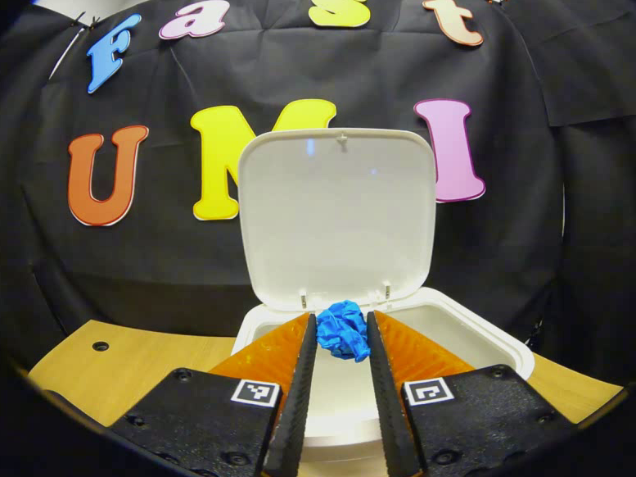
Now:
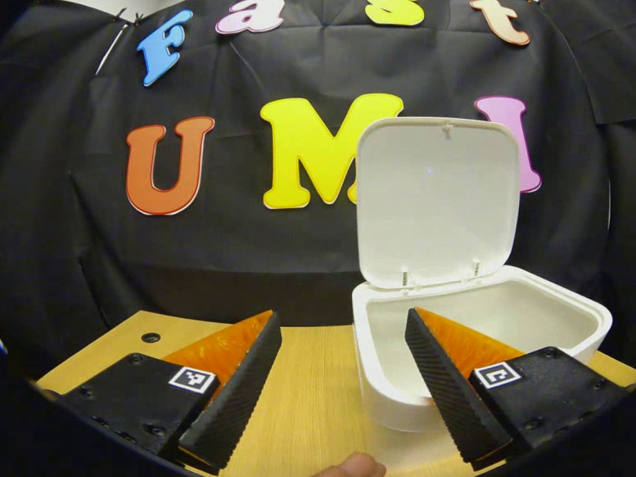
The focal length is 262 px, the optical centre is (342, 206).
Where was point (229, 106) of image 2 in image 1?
[164, 114]
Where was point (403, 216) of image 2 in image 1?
[296, 236]
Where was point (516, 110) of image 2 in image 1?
[459, 113]
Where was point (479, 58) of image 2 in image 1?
[425, 60]
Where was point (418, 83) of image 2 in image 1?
[355, 87]
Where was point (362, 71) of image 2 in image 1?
[297, 76]
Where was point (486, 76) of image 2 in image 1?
[431, 79]
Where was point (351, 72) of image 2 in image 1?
[286, 77]
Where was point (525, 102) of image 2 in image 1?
[471, 105]
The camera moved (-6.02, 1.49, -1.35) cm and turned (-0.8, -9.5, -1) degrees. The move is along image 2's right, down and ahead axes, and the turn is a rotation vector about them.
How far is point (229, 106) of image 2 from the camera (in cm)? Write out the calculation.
Match in image 1: (164, 114)
Lens distortion: too large to triangulate
Estimated depth: about 56.5 cm
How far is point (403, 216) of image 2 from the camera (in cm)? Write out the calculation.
Match in image 1: (296, 236)
Lens distortion: small
With the camera's turn undone = (296, 236) rotated by (0.8, 9.5, 1) degrees = (339, 231)
Shift in x = 339 - 403 = -64 px
Pixels from centre = 339 - 342 = -3 px
Depth = (focal length * move right - pixels from centre * move ahead) / shift = (262 * (-6.02) - (-3) * (-1.35)) / (-64) = (-1577.24 - 4.05) / (-64) = -1581.29 / (-64) = 24.7 cm
